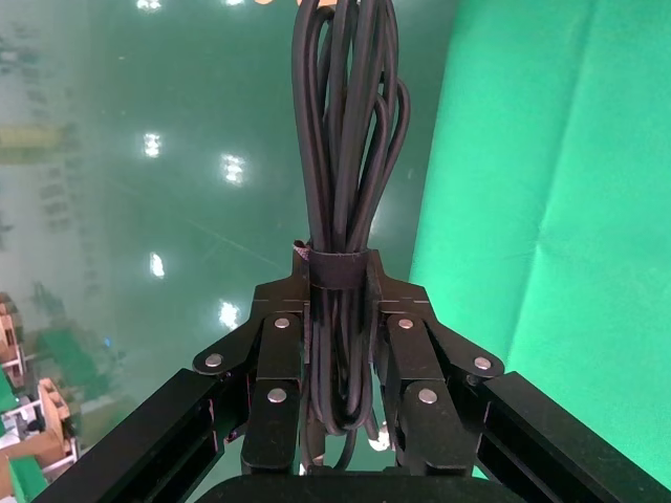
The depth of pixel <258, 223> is 625 mm.
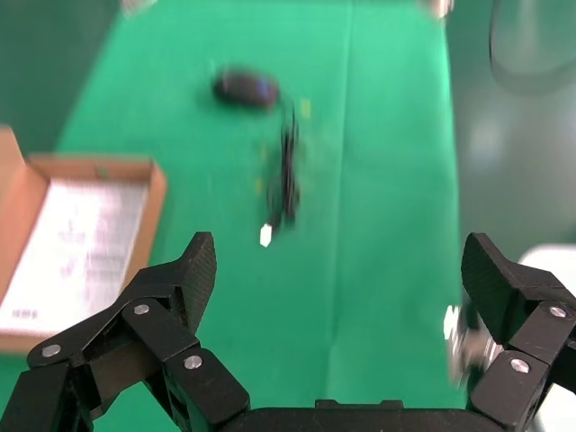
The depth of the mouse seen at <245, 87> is 521 mm.
